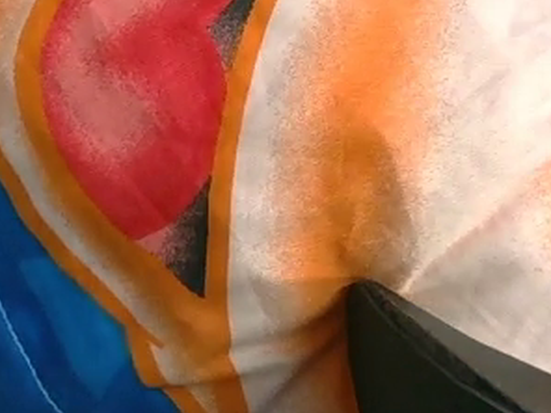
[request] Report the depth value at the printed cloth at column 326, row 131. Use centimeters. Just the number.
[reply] 14.3
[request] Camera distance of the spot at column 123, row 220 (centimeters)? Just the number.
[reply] 13.9
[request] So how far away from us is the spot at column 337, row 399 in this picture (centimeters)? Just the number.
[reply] 14.6
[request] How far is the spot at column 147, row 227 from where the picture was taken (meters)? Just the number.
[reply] 0.140
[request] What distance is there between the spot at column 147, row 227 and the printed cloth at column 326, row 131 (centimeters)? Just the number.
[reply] 3.9
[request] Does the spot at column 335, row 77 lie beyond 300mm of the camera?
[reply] no
